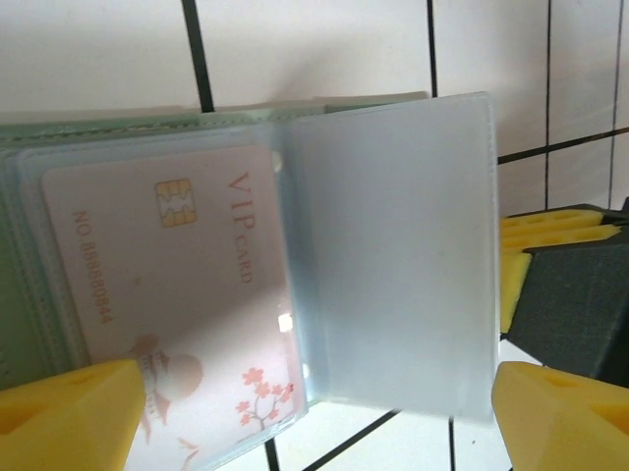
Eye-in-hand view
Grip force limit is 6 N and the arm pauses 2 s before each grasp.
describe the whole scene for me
An open green card holder with clear plastic sleeves lies on white tiles with dark grout lines. One sleeve holds a pale pink VIP card with a gold chip and a floral design, and the other sleeve looks empty. Yellow gripper fingers show at the lower corners, and a black and yellow object sits at the right.
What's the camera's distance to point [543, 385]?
3.0 in
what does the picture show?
A pale VIP card in a clear-sleeved green holder on a white tiled surface, seen from between yellow gripper fingers.
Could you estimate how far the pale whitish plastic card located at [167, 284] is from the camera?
4.0 in
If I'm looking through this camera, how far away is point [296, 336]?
5.0 in
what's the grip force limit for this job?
6 N
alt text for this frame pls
Open card holder with a VIP card on white tiles.
